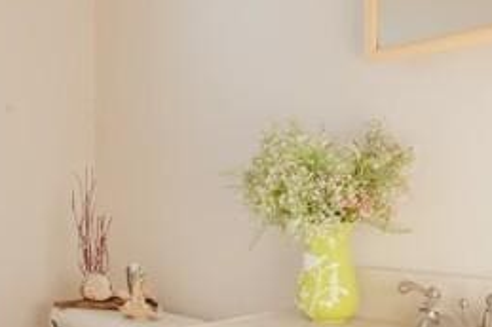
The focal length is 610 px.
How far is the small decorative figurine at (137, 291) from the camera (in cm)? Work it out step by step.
Opposite edges: (138, 264), (138, 320)
Actual span ≈ 15.5 cm
Span in the image = 320 - 264 = 56 px
Depth = focal length × actual span / span in the image = 610 × 15.5 / 56 = 168.8 cm
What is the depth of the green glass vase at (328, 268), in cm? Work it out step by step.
Opposite edges: (328, 224), (328, 324)
Actual span ≈ 20.4 cm
Span in the image = 324 - 224 = 100 px
Depth = focal length × actual span / span in the image = 610 × 20.4 / 100 = 124.4 cm
